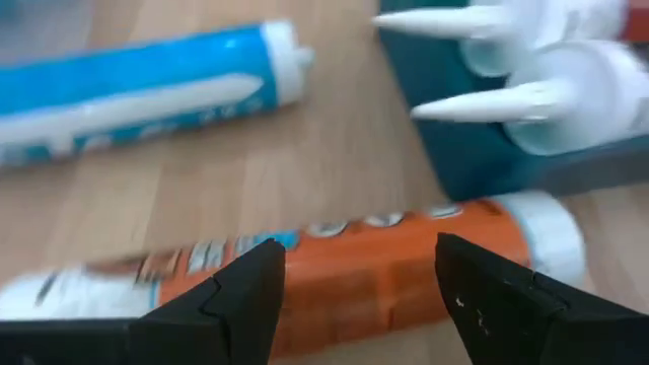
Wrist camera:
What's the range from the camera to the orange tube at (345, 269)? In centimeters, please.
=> It's roughly 12.5 cm from the lens.
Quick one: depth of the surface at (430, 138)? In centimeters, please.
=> Its depth is about 19.2 cm.
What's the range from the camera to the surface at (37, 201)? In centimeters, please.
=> Its depth is about 17.4 cm.
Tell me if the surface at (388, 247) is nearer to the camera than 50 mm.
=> no
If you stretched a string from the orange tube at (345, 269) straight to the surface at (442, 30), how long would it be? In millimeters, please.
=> Roughly 112 mm.
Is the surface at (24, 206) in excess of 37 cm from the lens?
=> no
